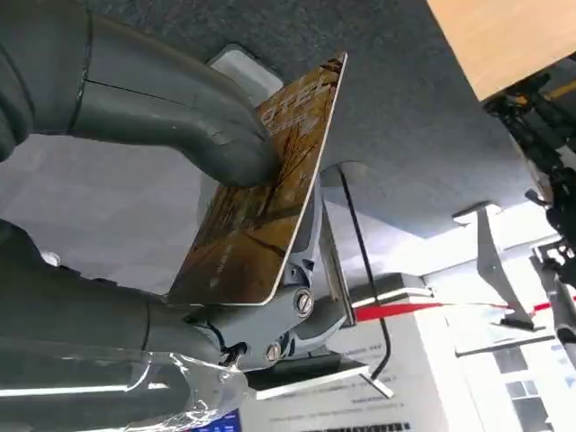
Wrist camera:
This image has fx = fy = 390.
> At what distance from the camera does the spot at pixel 191,226 appear? Give it in cm. Just the number.
260
> Along the camera's viewing axis, how much farther is the spot at pixel 493,276 than the spot at pixel 568,260? Give it in cm. Just the number.
161
> Which is nearest the camera out of the spot at pixel 389,284 and the spot at pixel 239,66?
spot at pixel 239,66
> quick check: the spot at pixel 148,231 or the spot at pixel 390,301 closer to cam?
spot at pixel 148,231
> What is the true 3D distance from the spot at pixel 568,260 to the spot at pixel 191,226? Give it in cm. Just the number.
204
